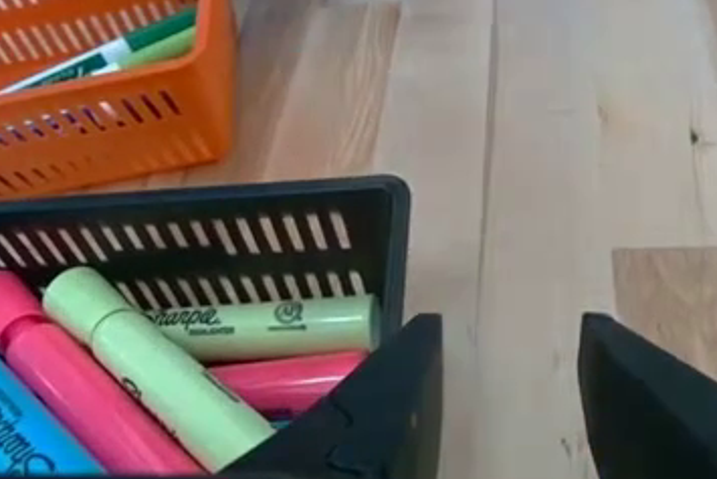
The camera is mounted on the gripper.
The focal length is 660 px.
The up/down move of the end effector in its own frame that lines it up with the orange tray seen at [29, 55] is 1.2 in up.
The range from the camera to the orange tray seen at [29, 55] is 12.2 in.
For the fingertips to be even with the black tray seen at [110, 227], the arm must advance 3.0 in.
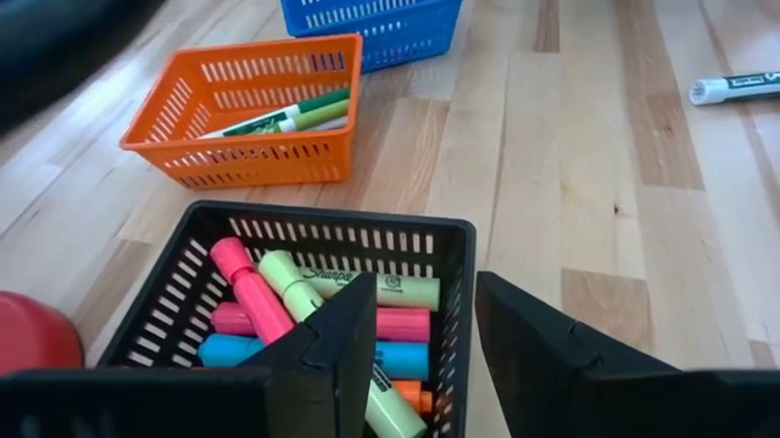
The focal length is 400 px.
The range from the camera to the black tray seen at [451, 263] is 8.0 in.
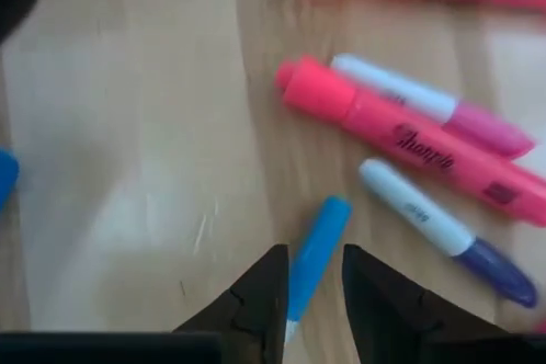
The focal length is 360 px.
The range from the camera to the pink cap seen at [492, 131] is 5.5 in.
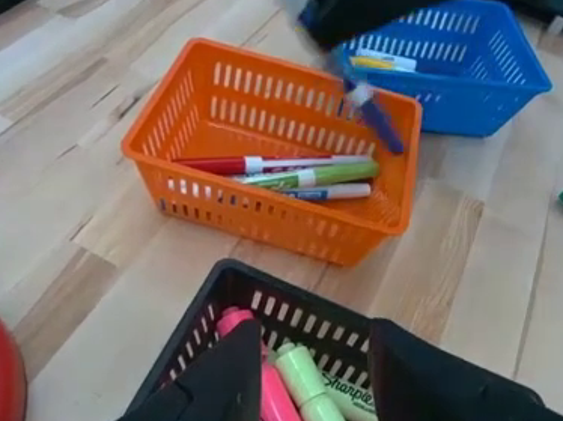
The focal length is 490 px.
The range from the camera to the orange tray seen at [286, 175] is 11.9 in.
